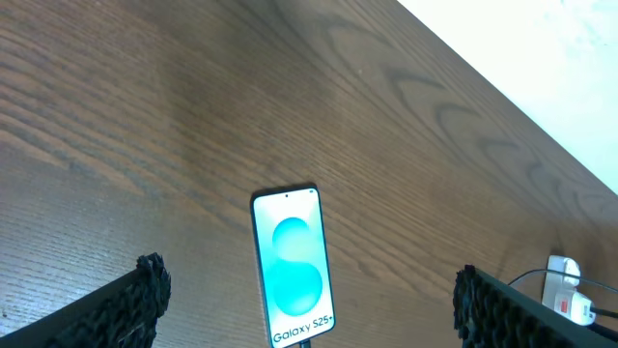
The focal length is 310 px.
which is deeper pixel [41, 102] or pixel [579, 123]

Pixel [579, 123].

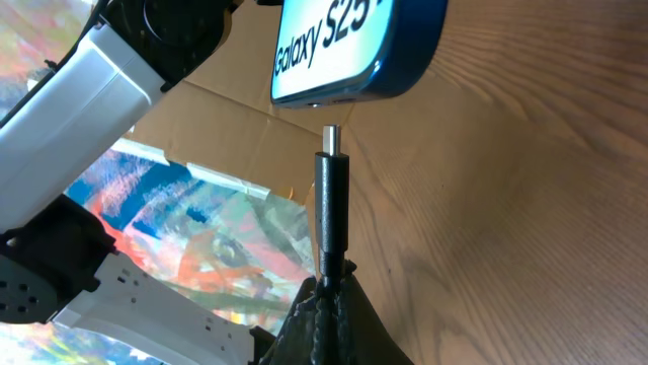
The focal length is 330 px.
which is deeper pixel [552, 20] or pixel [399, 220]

Pixel [399, 220].

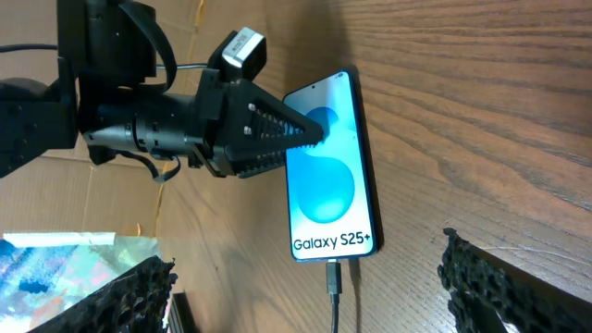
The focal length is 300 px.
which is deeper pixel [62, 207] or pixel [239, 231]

Pixel [62, 207].

